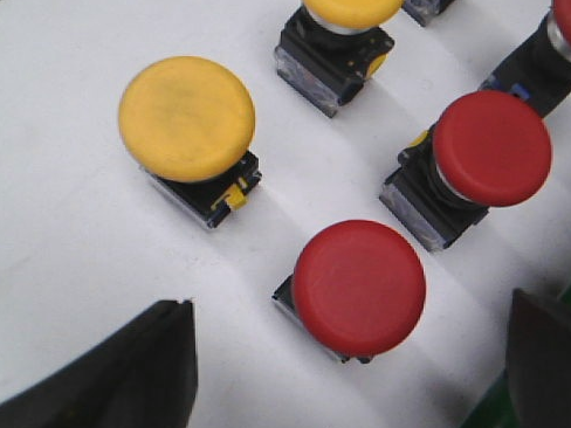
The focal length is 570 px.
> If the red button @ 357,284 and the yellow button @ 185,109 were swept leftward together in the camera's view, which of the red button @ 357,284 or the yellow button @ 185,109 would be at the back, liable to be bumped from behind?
the red button
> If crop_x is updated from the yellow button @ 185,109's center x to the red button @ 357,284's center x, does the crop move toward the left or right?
right
